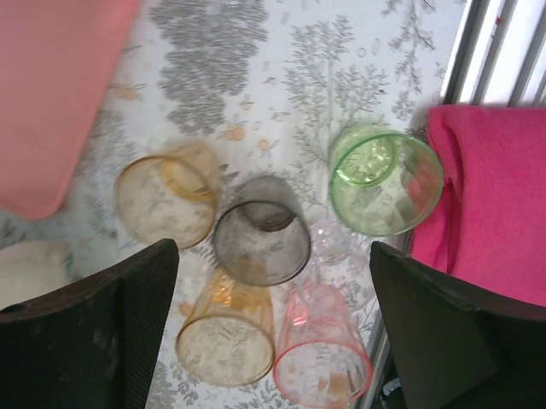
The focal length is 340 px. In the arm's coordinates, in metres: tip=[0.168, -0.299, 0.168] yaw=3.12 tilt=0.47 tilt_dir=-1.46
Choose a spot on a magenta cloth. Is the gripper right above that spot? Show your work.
Magenta cloth: at (482, 236)
Where the gripper would land: (286, 155)
Gap right in the image ~ 0.154 m
Gap up in the image ~ -0.050 m
Image right, in the arm's axes = (cos(yaw), sin(yaw)) = (cos(3.12), sin(3.12)) = (-1.000, 0.022)
Image up, in the arm's axes = (-sin(yaw), cos(yaw)) = (-0.022, -1.000)
Move = gap right * image right + gap up * image up = 0.154 * (-1.000, 0.022) + (-0.050) * (-0.022, -1.000) = (-0.153, 0.053) m
Target = tip + move = (0.168, -0.299) + (-0.153, 0.053) = (0.015, -0.246) m
Distance to move = sqrt((-0.153)**2 + 0.053**2) = 0.162 m
Lined up (within 0.02 m)? 0.162 >= 0.02, so no
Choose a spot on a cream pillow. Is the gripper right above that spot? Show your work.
Cream pillow: at (35, 267)
Where the gripper would land: (286, 155)
Gap right in the image ~ -0.195 m
Gap up in the image ~ -0.072 m
Image right, in the arm's axes = (cos(yaw), sin(yaw)) = (cos(3.12), sin(3.12)) = (-1.000, 0.022)
Image up, in the arm's axes = (-sin(yaw), cos(yaw)) = (-0.022, -1.000)
Move = gap right * image right + gap up * image up = -0.195 * (-1.000, 0.022) + (-0.072) * (-0.022, -1.000) = (0.197, 0.068) m
Target = tip + move = (0.168, -0.299) + (0.197, 0.068) = (0.365, -0.231) m
Distance to move = sqrt(0.197**2 + 0.068**2) = 0.208 m
Lined up (within 0.02 m)? 0.208 >= 0.02, so no
